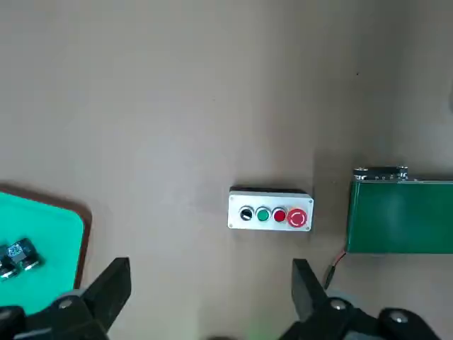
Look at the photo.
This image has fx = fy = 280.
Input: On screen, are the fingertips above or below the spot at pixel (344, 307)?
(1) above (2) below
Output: 1
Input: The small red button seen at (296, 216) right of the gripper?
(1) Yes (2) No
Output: 1
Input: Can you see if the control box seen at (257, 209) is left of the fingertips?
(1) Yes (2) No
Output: 2
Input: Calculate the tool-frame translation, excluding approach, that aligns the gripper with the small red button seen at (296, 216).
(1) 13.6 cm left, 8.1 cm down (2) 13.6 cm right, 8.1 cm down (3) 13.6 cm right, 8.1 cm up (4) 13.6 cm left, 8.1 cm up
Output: 2
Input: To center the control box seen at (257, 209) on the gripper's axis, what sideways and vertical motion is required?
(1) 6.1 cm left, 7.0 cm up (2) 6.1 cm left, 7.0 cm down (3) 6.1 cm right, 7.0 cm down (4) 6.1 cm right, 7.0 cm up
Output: 3
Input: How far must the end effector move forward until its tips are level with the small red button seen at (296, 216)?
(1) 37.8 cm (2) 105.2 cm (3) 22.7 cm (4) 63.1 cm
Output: 1
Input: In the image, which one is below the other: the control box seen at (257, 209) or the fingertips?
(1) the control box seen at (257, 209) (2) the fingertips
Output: 2
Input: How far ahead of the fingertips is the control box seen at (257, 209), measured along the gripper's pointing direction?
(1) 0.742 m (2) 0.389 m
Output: 2
